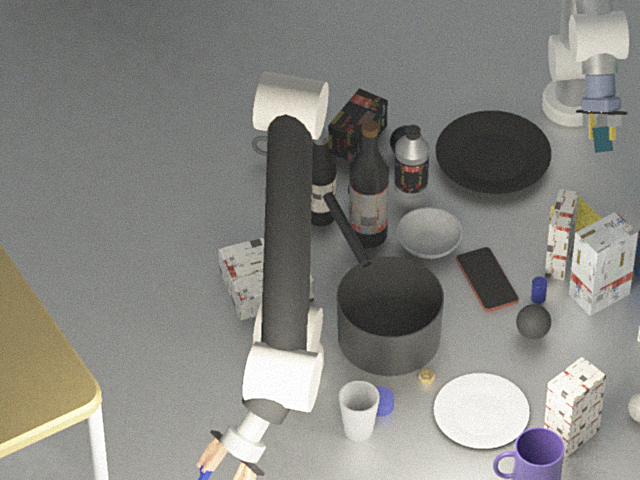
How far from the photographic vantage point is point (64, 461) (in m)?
4.71

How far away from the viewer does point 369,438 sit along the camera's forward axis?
15.574 ft

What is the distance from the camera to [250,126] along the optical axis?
5281 mm

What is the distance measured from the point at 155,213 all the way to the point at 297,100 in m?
0.83

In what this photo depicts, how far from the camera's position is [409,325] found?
4.92 meters

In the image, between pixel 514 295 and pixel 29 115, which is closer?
pixel 514 295

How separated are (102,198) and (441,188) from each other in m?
0.67

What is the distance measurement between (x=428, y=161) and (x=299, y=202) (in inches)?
32.36

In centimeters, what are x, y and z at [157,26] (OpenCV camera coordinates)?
(-34.3, -45.0, 547.9)

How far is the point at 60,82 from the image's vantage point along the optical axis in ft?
17.61

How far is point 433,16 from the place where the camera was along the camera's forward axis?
5.50 meters

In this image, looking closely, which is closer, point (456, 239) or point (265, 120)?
point (265, 120)

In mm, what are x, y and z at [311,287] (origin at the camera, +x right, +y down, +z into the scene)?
(-16, 90, 4934)

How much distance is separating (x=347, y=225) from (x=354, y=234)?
23 mm

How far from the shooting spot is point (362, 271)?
4.89 m

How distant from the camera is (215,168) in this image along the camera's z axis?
5.20 meters

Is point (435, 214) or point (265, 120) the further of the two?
point (435, 214)
